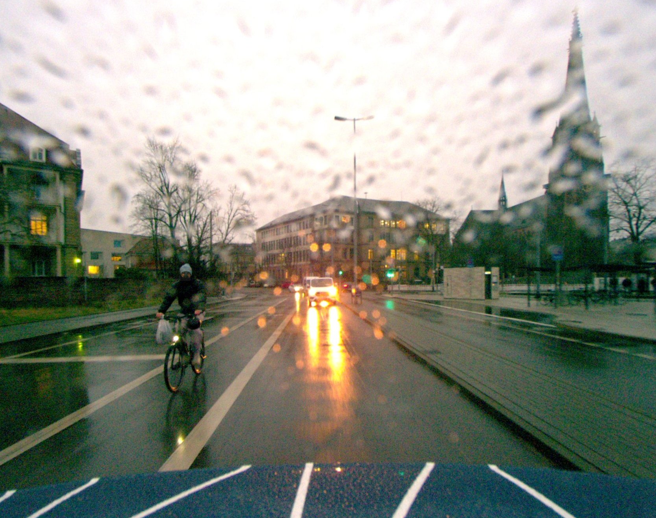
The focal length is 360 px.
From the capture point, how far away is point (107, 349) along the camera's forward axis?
9674mm

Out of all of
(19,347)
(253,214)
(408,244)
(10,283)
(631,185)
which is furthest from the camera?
(408,244)

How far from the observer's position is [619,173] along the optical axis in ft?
192

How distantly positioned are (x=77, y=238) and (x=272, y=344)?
143 feet

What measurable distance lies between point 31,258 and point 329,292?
3660cm

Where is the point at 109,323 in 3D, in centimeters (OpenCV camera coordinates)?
(-989, 290, 1541)

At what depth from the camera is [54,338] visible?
11667mm

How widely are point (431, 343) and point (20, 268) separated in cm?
4756

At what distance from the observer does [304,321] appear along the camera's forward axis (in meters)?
13.7

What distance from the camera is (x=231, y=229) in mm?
50128

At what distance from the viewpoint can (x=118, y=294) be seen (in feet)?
111

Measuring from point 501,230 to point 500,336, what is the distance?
250 feet

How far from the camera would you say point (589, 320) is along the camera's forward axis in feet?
50.7

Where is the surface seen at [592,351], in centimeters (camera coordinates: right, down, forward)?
(622, 220, 866)

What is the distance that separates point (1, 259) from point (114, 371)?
143 feet

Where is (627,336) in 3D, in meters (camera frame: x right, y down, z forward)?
(8.56, 2.26, 10.62)

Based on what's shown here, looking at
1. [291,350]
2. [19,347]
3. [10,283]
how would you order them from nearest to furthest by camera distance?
[291,350] → [19,347] → [10,283]

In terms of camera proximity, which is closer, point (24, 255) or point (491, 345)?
point (491, 345)

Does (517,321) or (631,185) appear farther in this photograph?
(631,185)

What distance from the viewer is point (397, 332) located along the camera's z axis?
416 inches

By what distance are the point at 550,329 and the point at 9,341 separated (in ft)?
58.4

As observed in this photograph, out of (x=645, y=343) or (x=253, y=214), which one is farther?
(x=253, y=214)

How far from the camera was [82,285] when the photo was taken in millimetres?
31605
